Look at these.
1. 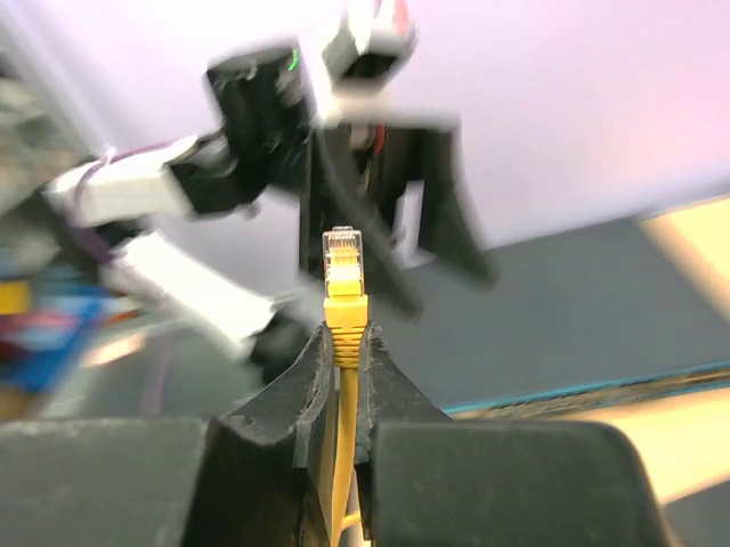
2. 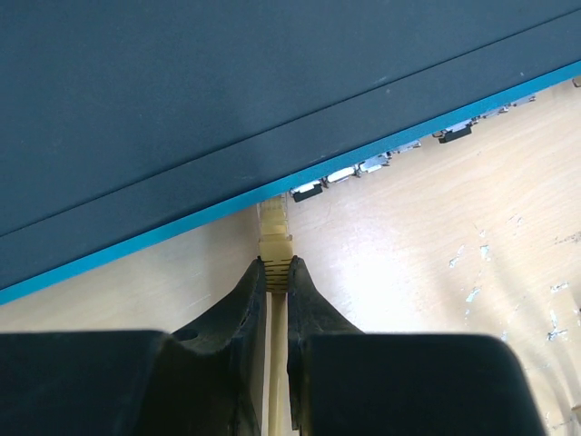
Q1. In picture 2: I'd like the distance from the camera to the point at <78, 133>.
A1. About 11.3 cm.

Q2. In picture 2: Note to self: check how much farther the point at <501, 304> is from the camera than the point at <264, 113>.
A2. My estimate is 6.5 cm.

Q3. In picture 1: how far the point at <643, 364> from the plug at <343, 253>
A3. approx 45.1 cm

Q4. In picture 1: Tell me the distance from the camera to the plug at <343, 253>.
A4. Close to 14.3 cm.

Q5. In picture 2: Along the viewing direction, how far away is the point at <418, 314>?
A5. I'd say 17.9 cm.

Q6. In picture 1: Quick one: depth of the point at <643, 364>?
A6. It's 46.7 cm away.

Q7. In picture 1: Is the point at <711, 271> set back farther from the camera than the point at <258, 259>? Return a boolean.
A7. false

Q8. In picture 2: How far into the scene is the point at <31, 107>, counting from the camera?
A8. Close to 11.1 cm.

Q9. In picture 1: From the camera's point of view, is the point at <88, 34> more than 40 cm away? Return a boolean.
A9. true

